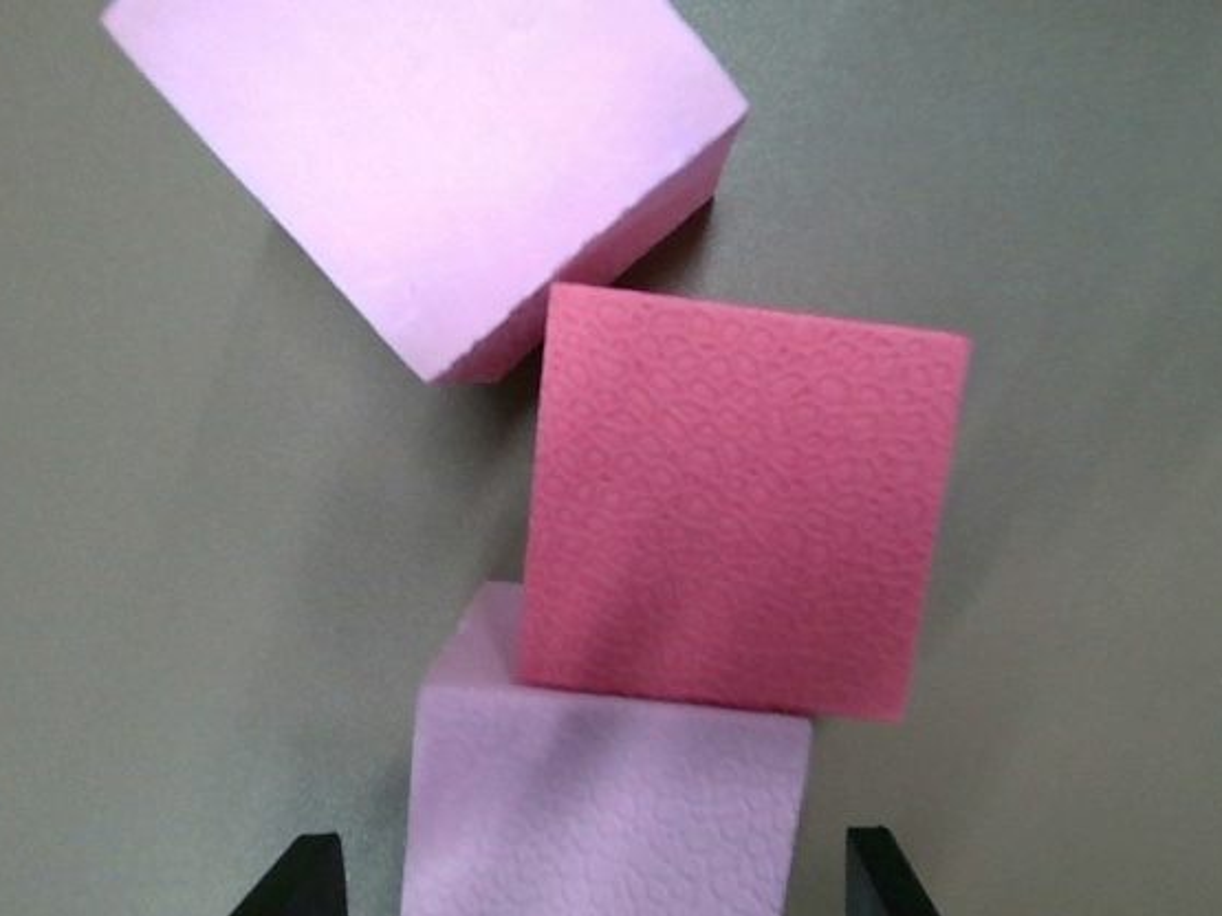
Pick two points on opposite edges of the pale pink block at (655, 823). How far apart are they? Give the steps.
Physical span ≈ 5.9 cm
Edge pixels: (411, 801), (792, 836)
Apparent span = √((792 − 411)² + (836 − 801)²) = 383 px
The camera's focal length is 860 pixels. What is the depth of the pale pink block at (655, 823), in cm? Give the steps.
Distance = focal length × physical span / apparent span = 860 × 5.9 / 383 = 13.2 cm
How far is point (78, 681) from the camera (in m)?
0.187
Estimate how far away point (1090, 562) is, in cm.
18.7
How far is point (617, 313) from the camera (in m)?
0.116
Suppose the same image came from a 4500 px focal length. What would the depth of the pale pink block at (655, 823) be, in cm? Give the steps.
Distance = focal length × physical span / apparent span = 4500 × 5.9 / 383 = 69.3 cm
